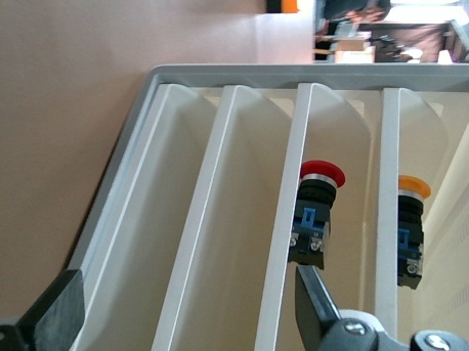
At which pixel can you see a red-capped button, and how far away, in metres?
<315, 213>, 0.29 m
